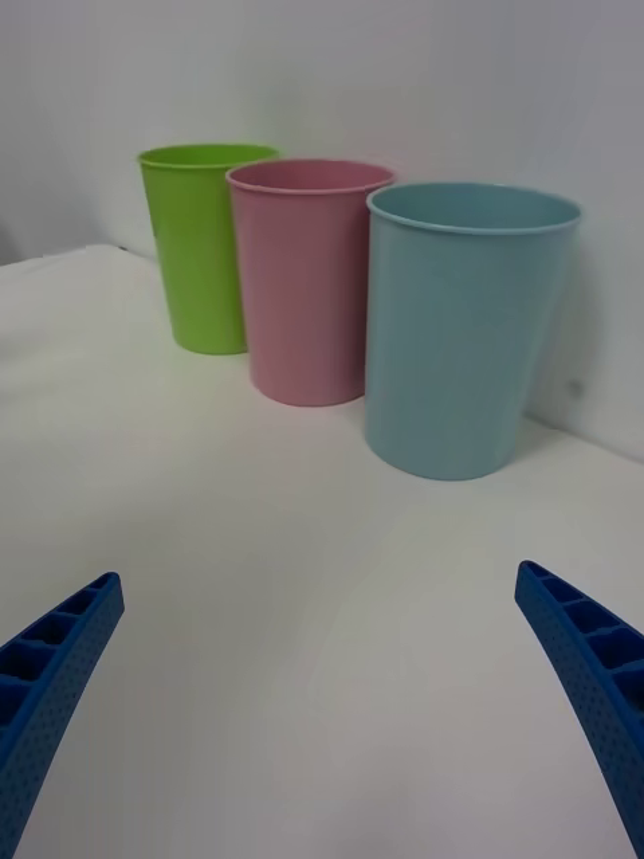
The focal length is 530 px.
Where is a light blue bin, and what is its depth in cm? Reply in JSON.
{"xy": [463, 334], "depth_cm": 39.7}
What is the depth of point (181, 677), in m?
0.326
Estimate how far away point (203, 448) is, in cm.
51.8
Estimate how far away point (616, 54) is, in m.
0.385
